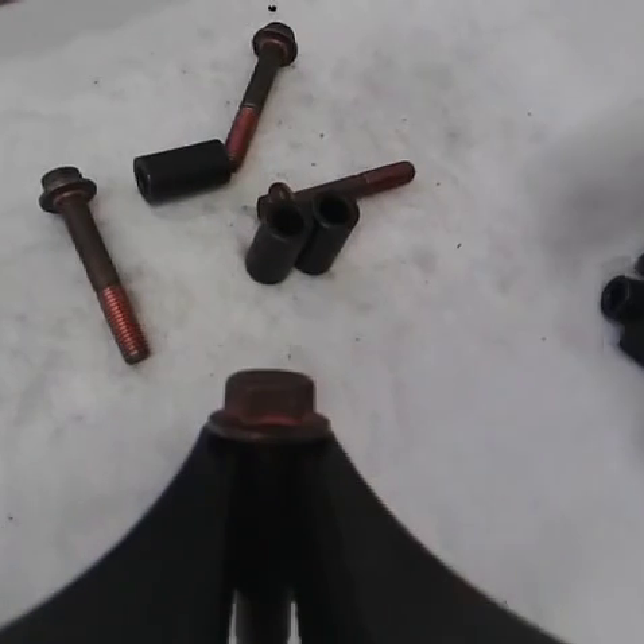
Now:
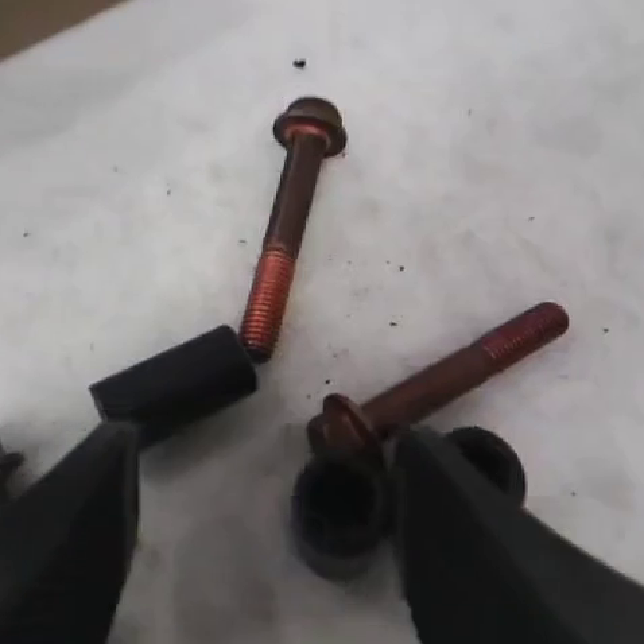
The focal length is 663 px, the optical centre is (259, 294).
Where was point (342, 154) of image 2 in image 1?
[292, 66]
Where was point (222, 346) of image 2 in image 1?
[213, 151]
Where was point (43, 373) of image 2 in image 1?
[103, 157]
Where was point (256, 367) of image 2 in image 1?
[231, 172]
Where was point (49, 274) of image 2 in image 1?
[107, 105]
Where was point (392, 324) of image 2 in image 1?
[313, 164]
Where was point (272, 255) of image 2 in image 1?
[246, 109]
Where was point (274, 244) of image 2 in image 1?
[247, 104]
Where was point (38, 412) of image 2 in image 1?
[99, 177]
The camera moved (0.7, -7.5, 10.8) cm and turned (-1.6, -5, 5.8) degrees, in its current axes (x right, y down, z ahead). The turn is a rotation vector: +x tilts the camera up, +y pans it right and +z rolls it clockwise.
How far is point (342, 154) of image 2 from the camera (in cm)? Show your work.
Match in image 1: (292, 66)
Lens distortion: small
With the camera's turn undone = (292, 66) rotated by (1.6, 5, -5.8) degrees = (326, 38)
Disparity in y = 38 − 154 = -116 px
Pixels from centre = 38 − 294 = -256 px
Depth = (focal length × move down − pixels from centre × move ahead) ÷ disparity = (663 × (-7.5) − (-256) × 10.8) ÷ (-116) = (-4972.5 − (-2764.8)) ÷ (-116) = -2207.7 ÷ (-116) = 19.0 cm
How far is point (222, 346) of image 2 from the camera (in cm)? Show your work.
Match in image 1: (213, 151)
Lens distortion: small
With the camera's turn undone = (213, 151) rotated by (1.6, 5, -5.8) degrees = (256, 134)
Disparity in y = 134 − 346 = -212 px
Pixels from centre = 134 − 294 = -160 px
Depth = (focal length × move down − pixels from centre × move ahead) ÷ disparity = (663 × (-7.5) − (-160) × 10.8) ÷ (-212) = (-4972.5 − (-1728)) ÷ (-212) = -3244.5 ÷ (-212) = 15.3 cm
